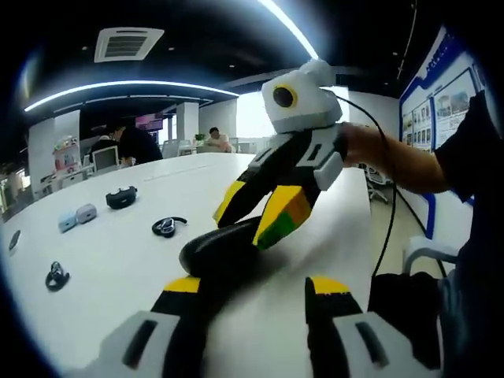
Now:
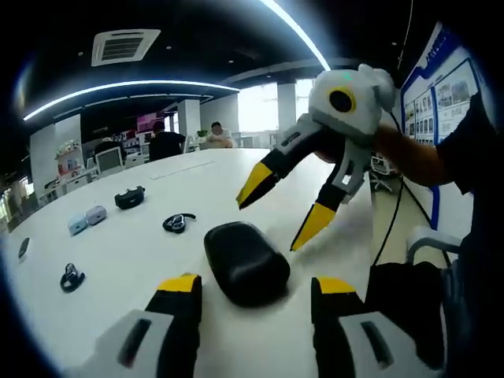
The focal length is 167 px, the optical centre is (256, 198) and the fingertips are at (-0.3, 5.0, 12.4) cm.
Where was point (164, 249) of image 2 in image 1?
[153, 252]
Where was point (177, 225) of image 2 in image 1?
[167, 229]
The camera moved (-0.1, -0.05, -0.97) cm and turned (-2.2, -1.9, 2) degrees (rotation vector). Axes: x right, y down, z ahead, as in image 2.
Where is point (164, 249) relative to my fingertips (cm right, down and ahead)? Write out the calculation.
Same point in image 1: (153, 252)
Lens distortion: too large to triangulate
Estimated depth ≈ 16.1 cm
Right of the camera ≈ -10.3 cm
Down from the camera ≈ 5.7 cm
Offset = (right, down, depth) - fingertips = (-10.3, 5.7, 16.1) - (-0.3, 5.0, 12.4) = (-10.0, 0.7, 3.7) cm
Between the fingers? no
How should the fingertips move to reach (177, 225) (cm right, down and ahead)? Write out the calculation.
Same point in image 1: (167, 229)
Lens distortion: too large to triangulate
Estimated depth ≈ 19.5 cm
Right of the camera ≈ -10.0 cm
Down from the camera ≈ 3.4 cm
Offset = (right, down, depth) - fingertips = (-10.0, 3.4, 19.5) - (-0.3, 5.0, 12.4) = (-9.7, -1.6, 7.1) cm
Between the fingers? no
